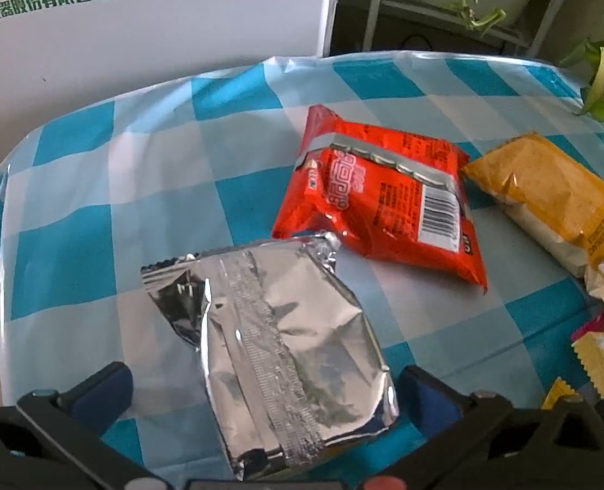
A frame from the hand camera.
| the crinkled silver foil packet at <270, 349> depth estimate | 122 mm. |
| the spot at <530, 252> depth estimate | 195 mm. |
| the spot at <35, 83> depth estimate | 320 mm. |
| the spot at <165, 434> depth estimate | 131 mm. |
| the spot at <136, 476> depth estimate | 58 mm. |
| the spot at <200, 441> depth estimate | 131 mm. |
